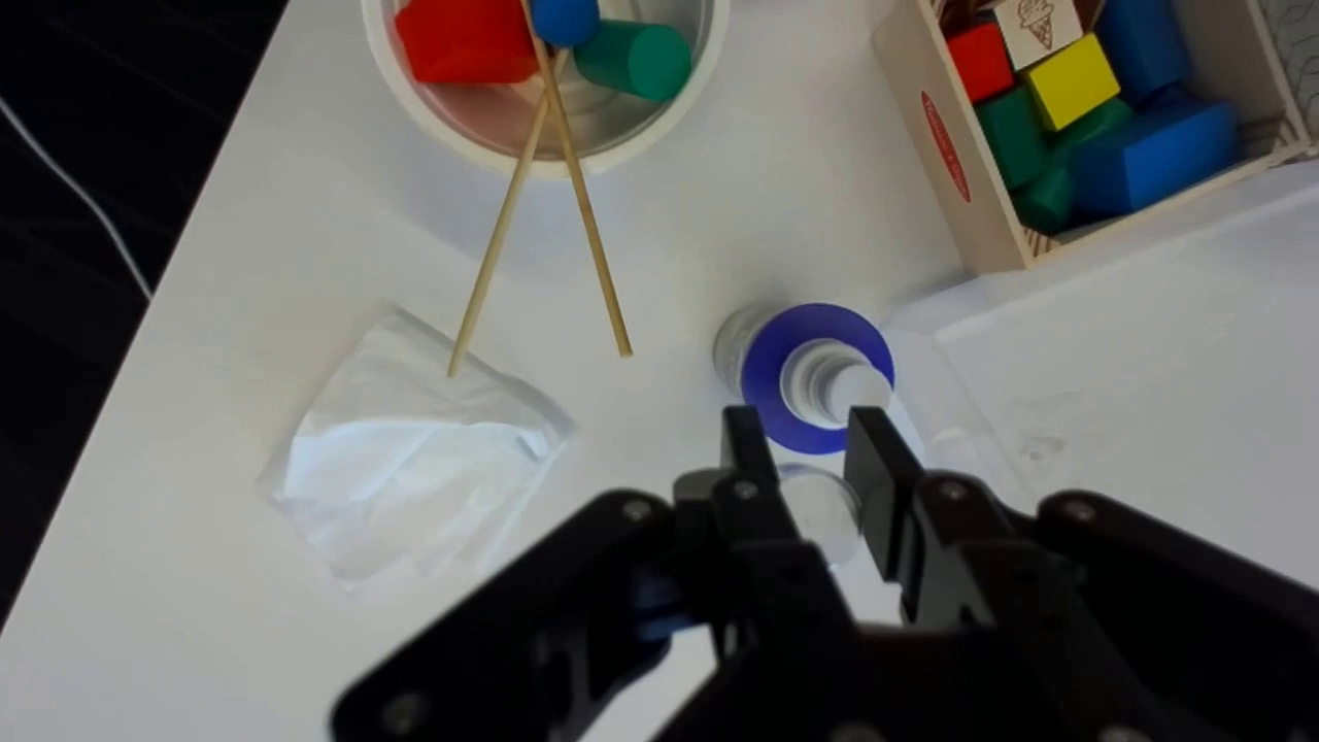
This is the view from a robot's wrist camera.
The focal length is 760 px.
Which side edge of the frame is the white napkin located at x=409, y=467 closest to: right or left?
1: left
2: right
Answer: 1: left
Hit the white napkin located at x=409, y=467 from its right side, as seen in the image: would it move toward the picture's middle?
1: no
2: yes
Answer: 1: no
